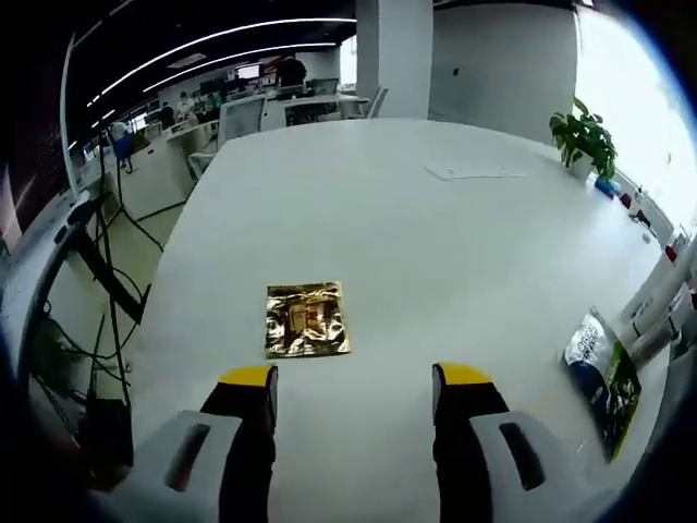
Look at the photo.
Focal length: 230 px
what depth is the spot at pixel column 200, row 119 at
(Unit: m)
1.557m or so.
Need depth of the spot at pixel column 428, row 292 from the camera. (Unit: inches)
The spot at pixel column 428, row 292 sits about 7.6in away.
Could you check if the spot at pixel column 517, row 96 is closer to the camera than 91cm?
No.
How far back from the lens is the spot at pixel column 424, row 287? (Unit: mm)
Roughly 197mm.
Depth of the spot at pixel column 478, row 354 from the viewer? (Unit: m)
0.147m from the camera.
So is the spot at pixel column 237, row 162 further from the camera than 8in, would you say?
Yes.
